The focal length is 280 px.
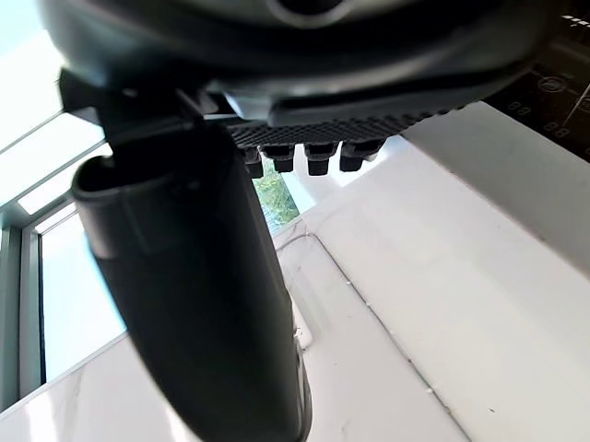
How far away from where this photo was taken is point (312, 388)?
0.59 m

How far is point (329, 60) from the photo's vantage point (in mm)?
47

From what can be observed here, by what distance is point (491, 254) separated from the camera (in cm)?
59.1

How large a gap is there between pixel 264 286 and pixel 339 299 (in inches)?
24.75

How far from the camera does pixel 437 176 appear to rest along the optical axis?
0.72 meters

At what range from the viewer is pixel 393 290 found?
2.033ft

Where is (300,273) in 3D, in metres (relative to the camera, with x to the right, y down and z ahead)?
(-0.001, 0.124, 0.725)

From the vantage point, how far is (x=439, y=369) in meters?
0.53

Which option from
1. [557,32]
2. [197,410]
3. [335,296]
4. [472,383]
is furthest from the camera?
[335,296]

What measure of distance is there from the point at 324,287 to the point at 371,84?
664 millimetres

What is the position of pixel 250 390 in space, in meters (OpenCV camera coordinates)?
(-0.012, 0.040, 0.068)

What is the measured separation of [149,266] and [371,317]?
0.64 m

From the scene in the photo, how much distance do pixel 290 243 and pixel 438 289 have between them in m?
0.38

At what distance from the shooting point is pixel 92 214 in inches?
1.86

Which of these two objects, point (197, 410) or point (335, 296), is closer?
point (197, 410)

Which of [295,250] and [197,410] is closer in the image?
[197,410]

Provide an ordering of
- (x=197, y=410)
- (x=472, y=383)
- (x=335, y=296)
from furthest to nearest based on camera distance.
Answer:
(x=335, y=296), (x=472, y=383), (x=197, y=410)

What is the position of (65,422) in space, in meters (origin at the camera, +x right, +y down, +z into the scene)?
(-0.610, 0.512, 0.716)

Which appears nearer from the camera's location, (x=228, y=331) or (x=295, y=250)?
(x=228, y=331)

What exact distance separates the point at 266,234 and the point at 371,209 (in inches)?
27.21

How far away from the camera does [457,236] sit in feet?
2.07

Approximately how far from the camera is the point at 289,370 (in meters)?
0.07
